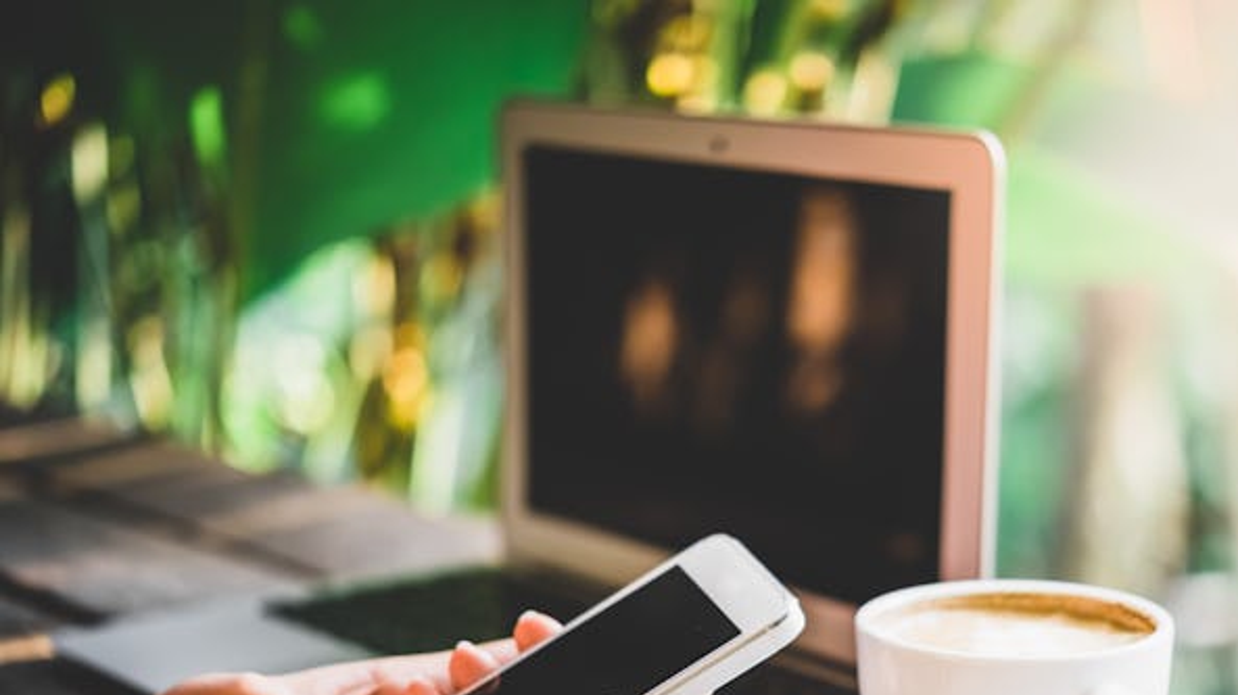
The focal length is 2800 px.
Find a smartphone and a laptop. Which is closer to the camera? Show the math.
Smartphone: at (621, 656), depth ≈ 81.9 cm
Laptop: at (700, 401), depth ≈ 104.8 cm
Compare the depths: 81.9 < 104.8
Closer to the camera: smartphone
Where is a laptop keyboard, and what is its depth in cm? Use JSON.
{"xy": [514, 595], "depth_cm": 110.4}
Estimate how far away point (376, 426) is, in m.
1.550
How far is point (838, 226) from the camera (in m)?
0.967
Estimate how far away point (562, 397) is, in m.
1.126
